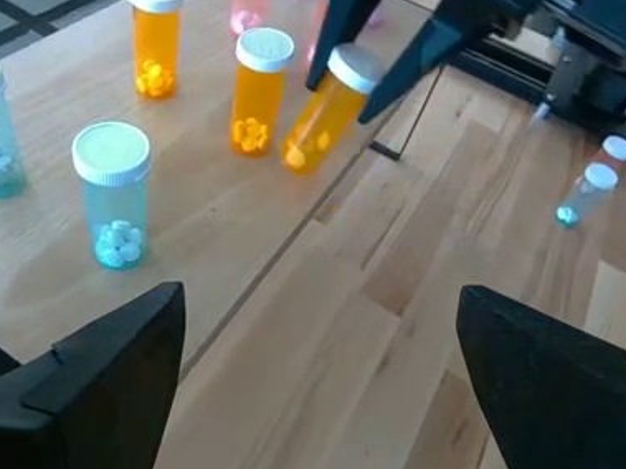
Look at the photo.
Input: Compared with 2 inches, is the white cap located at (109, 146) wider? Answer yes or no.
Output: no
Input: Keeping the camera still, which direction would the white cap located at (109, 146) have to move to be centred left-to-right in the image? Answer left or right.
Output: right
